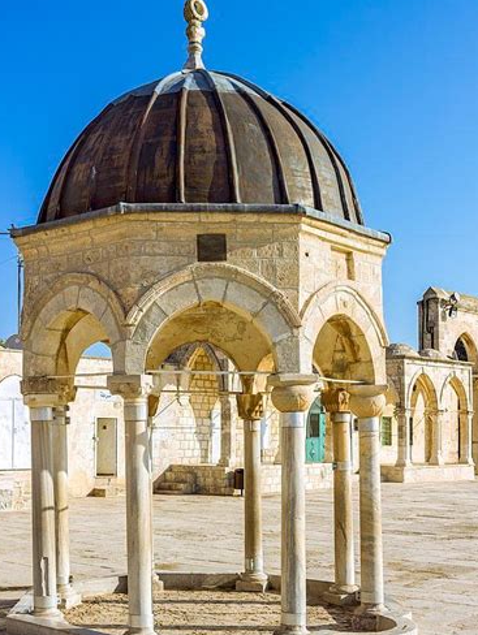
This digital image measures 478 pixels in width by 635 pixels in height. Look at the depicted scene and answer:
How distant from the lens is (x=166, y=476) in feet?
84.1

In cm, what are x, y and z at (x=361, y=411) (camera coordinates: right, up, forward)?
(112, -87, 885)

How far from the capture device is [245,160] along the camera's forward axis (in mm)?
8106

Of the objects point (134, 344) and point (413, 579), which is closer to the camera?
point (134, 344)

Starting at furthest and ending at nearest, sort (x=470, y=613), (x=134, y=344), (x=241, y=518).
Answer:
(x=241, y=518) > (x=470, y=613) > (x=134, y=344)

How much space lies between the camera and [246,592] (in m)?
10.2

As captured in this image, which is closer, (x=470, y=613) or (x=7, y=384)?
(x=470, y=613)

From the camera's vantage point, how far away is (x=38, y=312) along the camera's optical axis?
872cm

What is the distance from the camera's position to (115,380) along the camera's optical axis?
302 inches

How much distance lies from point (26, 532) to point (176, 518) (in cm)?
347

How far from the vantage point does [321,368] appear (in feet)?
33.7

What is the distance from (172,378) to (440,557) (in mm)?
12891

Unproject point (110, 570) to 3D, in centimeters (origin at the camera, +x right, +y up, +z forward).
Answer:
(-161, -316, 1201)

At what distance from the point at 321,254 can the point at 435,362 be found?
24.0 metres

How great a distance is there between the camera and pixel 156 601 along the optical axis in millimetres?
9627

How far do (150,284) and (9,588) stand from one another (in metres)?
4.90

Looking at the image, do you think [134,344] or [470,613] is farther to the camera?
[470,613]

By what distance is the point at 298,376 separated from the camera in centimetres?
775

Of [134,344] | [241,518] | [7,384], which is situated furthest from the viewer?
[7,384]

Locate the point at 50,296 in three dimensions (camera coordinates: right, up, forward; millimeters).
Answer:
(-1711, 195, 8616)

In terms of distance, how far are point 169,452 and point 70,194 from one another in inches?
714

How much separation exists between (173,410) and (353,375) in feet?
58.5

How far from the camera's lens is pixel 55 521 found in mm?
8897
